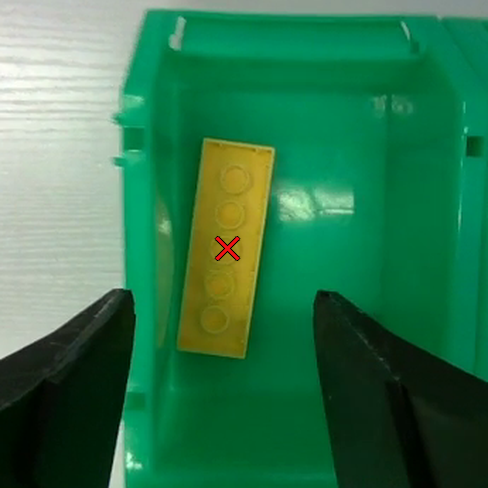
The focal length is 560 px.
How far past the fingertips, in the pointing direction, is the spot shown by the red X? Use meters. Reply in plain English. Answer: About 0.070 meters along the axis.
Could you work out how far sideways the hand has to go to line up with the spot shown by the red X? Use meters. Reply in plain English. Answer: My estimate is 0.002 meters right.
